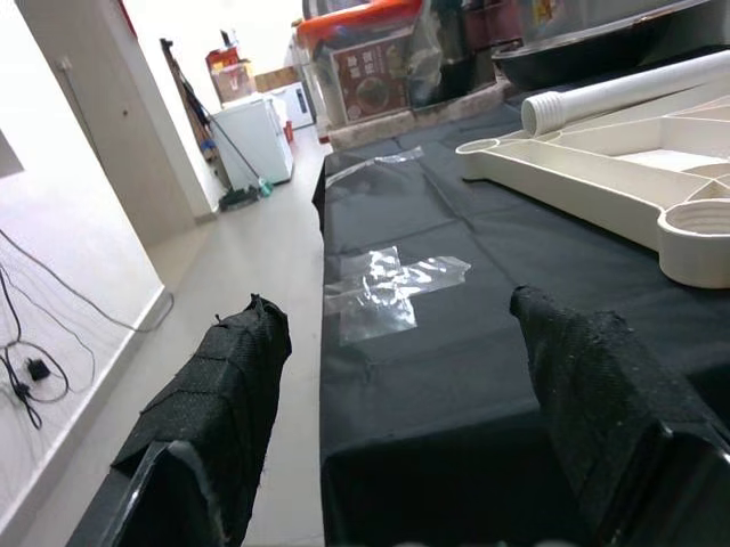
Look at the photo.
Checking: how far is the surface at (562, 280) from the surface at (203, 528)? Looks like 31.1 cm.
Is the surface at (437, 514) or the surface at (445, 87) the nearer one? That's the surface at (437, 514).
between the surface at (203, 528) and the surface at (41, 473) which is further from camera My answer is the surface at (41, 473).
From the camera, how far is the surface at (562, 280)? 33.2 cm.
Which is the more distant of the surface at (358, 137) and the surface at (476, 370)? I think the surface at (358, 137).
